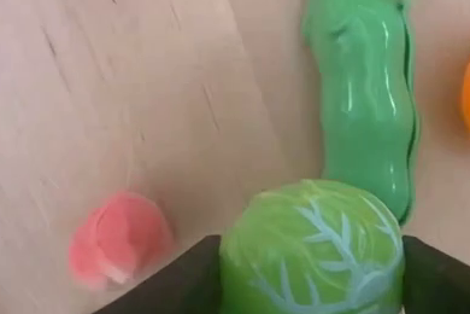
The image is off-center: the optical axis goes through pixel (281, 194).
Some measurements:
Could you estimate the x, y, z coordinates of the small round green cabbage relative to the camera? I'd like them in centimetres, and the axes are x right, y down, z forward. 0.7, 1.9, 8.5
With the camera at the origin and axes x right, y down, z forward, what are the coordinates of the green pea pod in centimetres? 2.3, -2.7, 11.3
